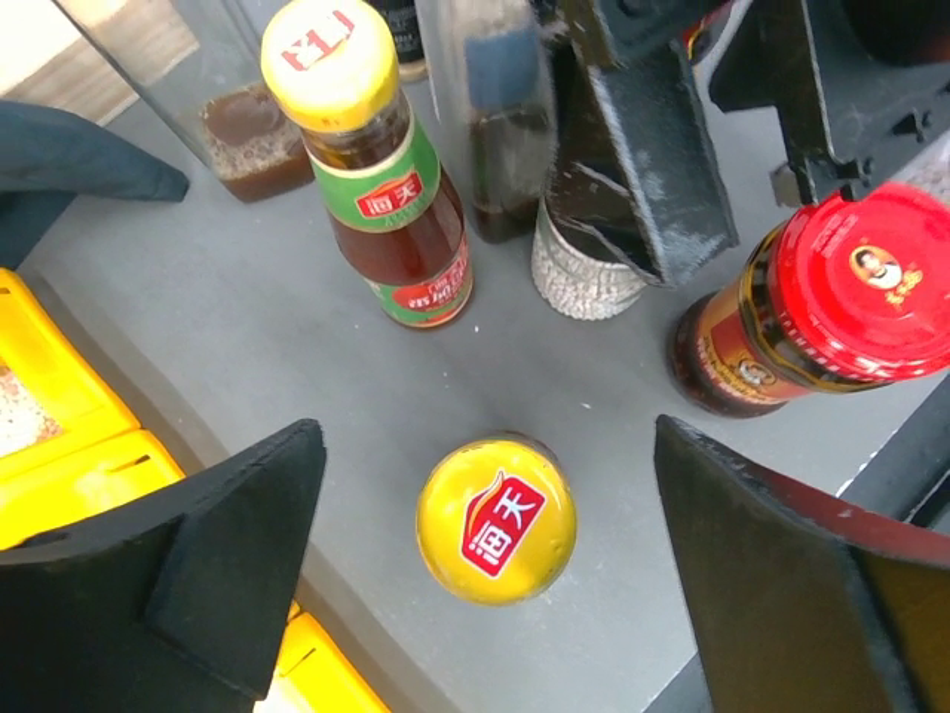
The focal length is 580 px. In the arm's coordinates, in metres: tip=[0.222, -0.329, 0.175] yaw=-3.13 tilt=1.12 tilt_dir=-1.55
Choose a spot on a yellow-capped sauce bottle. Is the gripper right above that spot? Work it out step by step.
Yellow-capped sauce bottle: pixel (328, 52)
Spot straight below the gripper: (497, 471)
Gap right in the image: about -0.037 m
Gap up in the image: about 0.087 m
Image right, in the arm's axes = (cos(yaw), sin(yaw)) = (cos(-3.13), sin(-3.13)) = (-1.000, -0.012)
Image up, in the arm's axes = (-sin(yaw), cos(yaw)) = (0.012, -1.000)
Move = gap right * image right + gap up * image up = -0.037 * (-1.000, -0.012) + 0.087 * (0.012, -1.000) = (0.038, -0.087) m
Target = tip + move = (0.222, -0.329) + (0.038, -0.087) = (0.260, -0.416) m
Length of the move = sqrt(0.038^2 + (-0.087)^2) = 0.095 m
Lined up (within 0.02 m)? 0.095 >= 0.02, so no
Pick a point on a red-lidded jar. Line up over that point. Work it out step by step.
Red-lidded jar: pixel (836, 308)
Spot straight below the gripper: (497, 471)
Gap right in the image: about 0.106 m
Gap up in the image: about 0.041 m
Image right, in the arm's axes = (cos(yaw), sin(yaw)) = (cos(-3.13), sin(-3.13)) = (-1.000, -0.012)
Image up, in the arm's axes = (-sin(yaw), cos(yaw)) = (0.012, -1.000)
Move = gap right * image right + gap up * image up = 0.106 * (-1.000, -0.012) + 0.041 * (0.012, -1.000) = (-0.106, -0.042) m
Target = tip + move = (0.222, -0.329) + (-0.106, -0.042) = (0.116, -0.371) m
Length of the move = sqrt((-0.106)^2 + (-0.042)^2) = 0.114 m
Lined up already (within 0.02 m)? 0.114 >= 0.02, so no
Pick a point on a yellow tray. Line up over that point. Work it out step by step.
Yellow tray: pixel (77, 400)
Spot straight below the gripper: (497, 471)
Gap right in the image: about -0.202 m
Gap up in the image: about 0.030 m
Image right, in the arm's axes = (cos(yaw), sin(yaw)) = (cos(-3.13), sin(-3.13)) = (-1.000, -0.012)
Image up, in the arm's axes = (-sin(yaw), cos(yaw)) = (0.012, -1.000)
Move = gap right * image right + gap up * image up = -0.202 * (-1.000, -0.012) + 0.030 * (0.012, -1.000) = (0.202, -0.028) m
Target = tip + move = (0.222, -0.329) + (0.202, -0.028) = (0.424, -0.357) m
Length of the move = sqrt(0.202^2 + (-0.028)^2) = 0.204 m
Lined up already (within 0.02 m)? 0.204 >= 0.02, so no
